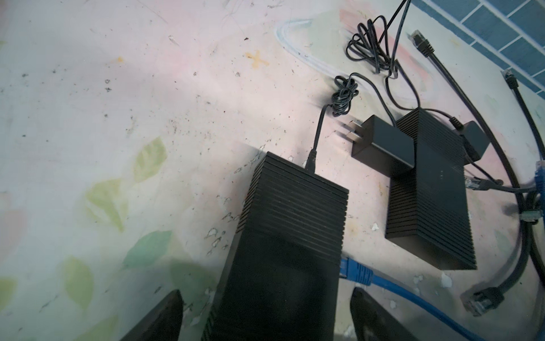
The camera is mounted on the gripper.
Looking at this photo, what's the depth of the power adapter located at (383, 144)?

171 mm.

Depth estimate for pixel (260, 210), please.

112 mm.

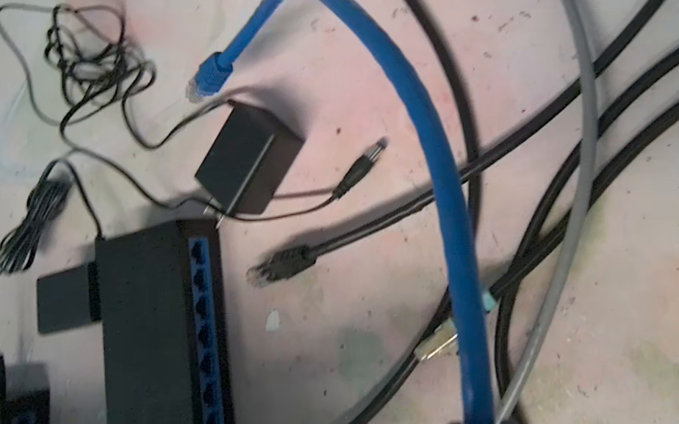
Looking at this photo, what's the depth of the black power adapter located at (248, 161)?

289 mm.

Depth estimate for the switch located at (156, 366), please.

318 mm.

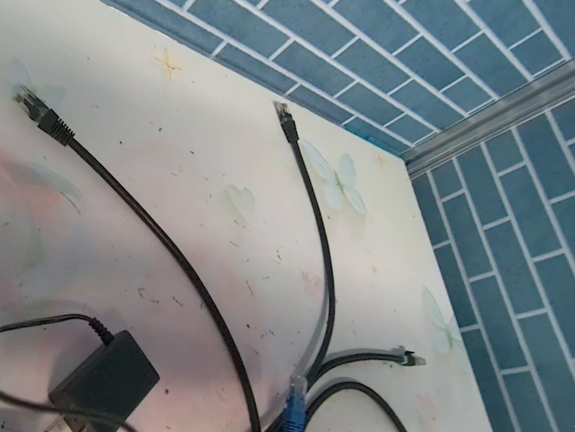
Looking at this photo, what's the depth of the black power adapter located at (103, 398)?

208 mm.

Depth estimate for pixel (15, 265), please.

221 mm.

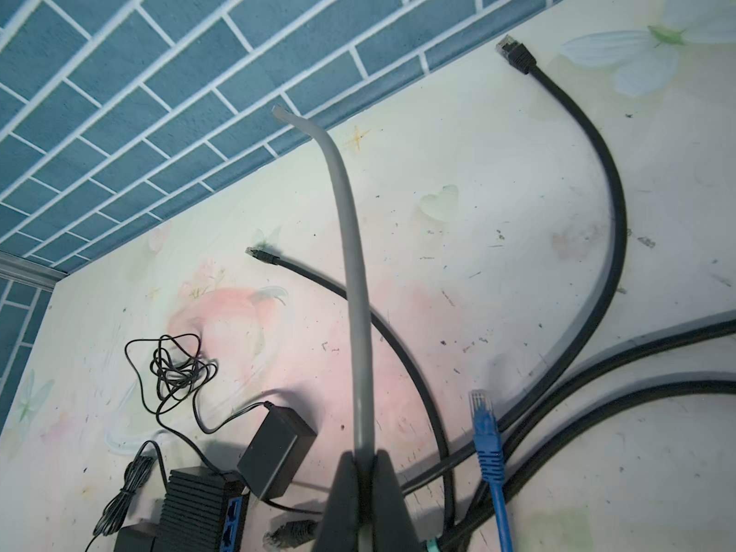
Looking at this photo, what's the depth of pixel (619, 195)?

204 mm.

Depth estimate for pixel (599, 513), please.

154 mm.

